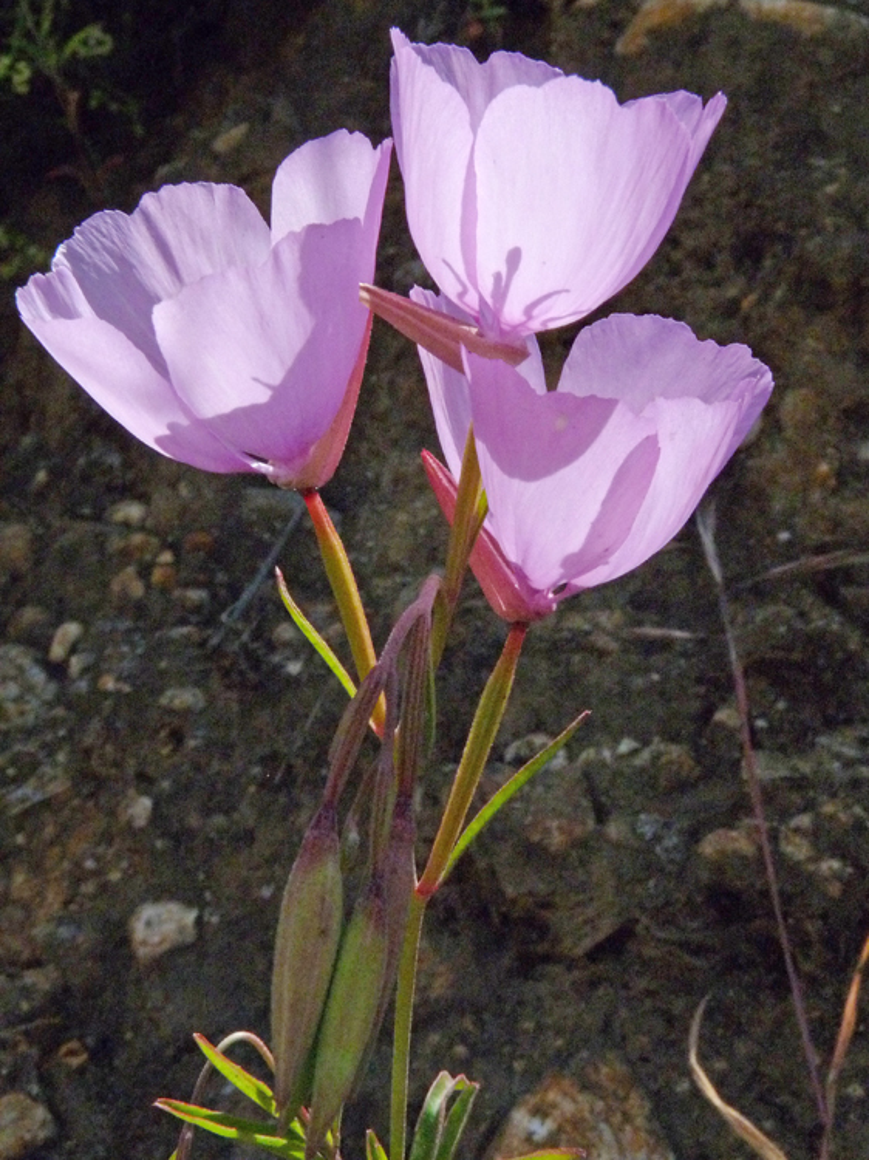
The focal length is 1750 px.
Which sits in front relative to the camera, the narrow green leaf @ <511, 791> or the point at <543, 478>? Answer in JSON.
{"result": "point at <543, 478>"}
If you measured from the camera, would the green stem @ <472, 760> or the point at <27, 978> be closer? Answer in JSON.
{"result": "green stem @ <472, 760>"}
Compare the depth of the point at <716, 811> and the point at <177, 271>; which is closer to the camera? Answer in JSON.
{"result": "point at <177, 271>"}
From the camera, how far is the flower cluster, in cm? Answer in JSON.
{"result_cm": 17.2}
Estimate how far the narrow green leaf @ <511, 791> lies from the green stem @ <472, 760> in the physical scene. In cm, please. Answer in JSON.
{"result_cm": 1.1}
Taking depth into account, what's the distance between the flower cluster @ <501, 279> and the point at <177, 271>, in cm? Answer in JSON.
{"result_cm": 3.5}
